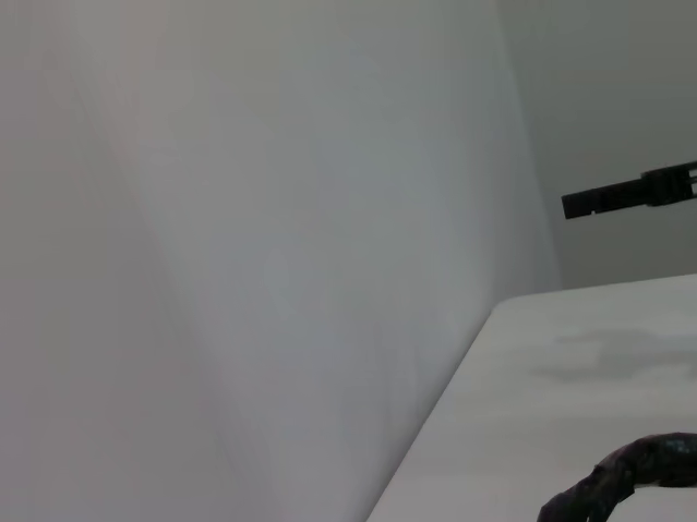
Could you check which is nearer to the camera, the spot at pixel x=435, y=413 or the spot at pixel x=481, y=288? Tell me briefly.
It's the spot at pixel x=435, y=413.
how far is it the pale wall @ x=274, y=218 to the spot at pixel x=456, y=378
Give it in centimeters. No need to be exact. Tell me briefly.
Best guess: 30 cm.
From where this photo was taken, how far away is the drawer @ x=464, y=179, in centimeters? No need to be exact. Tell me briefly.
This photo doesn't show any drawer.
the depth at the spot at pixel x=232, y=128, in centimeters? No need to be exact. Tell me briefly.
It's 42 cm away.
